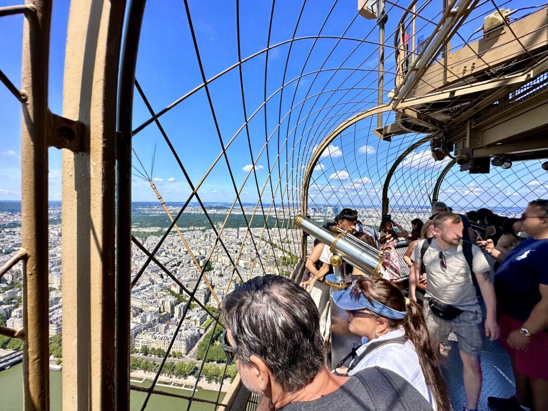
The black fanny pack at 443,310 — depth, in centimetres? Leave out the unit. 199.9
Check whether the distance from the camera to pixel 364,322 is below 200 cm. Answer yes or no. yes
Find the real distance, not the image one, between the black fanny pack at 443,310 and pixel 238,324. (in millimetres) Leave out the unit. 1675
